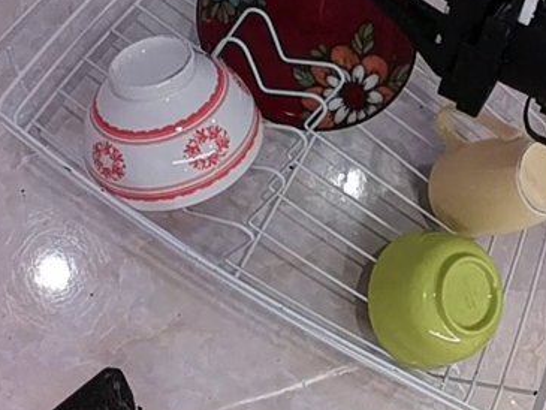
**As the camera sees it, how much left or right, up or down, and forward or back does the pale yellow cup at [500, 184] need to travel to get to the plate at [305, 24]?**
Left 137 mm; up 109 mm; back 23 mm

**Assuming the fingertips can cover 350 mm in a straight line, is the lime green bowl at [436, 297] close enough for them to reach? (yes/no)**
Yes

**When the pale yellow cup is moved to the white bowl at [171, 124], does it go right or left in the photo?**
Left

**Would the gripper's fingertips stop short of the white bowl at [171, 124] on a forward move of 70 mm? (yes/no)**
Yes

